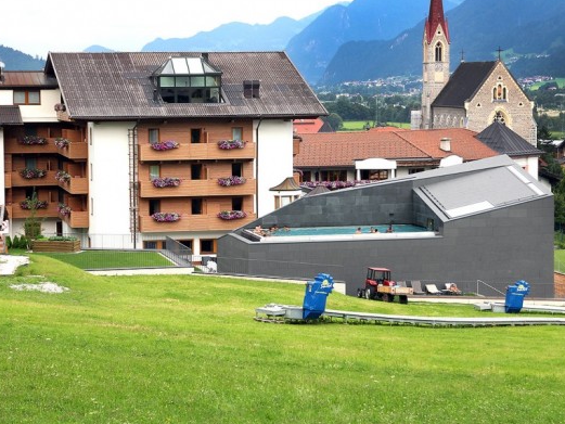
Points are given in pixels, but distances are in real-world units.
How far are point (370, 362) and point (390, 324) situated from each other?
9.29 metres

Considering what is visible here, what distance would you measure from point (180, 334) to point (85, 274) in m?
16.8

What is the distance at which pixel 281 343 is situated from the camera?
2719 centimetres

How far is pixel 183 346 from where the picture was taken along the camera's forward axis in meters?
25.0

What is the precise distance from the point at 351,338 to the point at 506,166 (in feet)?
115

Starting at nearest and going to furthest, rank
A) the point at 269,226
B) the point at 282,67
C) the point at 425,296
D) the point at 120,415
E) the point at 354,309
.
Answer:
1. the point at 120,415
2. the point at 354,309
3. the point at 425,296
4. the point at 269,226
5. the point at 282,67

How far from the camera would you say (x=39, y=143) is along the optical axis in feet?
230

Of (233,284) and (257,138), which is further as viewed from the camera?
(257,138)

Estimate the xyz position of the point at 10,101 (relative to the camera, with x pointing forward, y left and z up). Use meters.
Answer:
(69.76, 17.13, 6.96)

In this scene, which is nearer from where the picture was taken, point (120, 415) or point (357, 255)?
point (120, 415)

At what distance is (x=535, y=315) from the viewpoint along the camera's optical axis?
136ft

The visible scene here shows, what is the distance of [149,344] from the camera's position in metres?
24.8

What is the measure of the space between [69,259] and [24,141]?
19.1 metres

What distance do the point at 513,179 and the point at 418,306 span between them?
58.1 feet

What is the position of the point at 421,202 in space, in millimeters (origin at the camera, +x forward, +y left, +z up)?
(57824, -7146, 505)

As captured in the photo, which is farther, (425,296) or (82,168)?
(82,168)

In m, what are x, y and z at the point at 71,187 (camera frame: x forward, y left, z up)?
(66.30, 12.61, 1.49)

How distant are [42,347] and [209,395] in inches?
187

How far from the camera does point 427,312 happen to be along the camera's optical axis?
40.1m

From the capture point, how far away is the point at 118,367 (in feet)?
72.1

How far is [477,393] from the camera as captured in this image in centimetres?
2249

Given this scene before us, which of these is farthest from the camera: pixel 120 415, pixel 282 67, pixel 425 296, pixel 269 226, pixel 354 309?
pixel 282 67

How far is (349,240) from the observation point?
52.8m
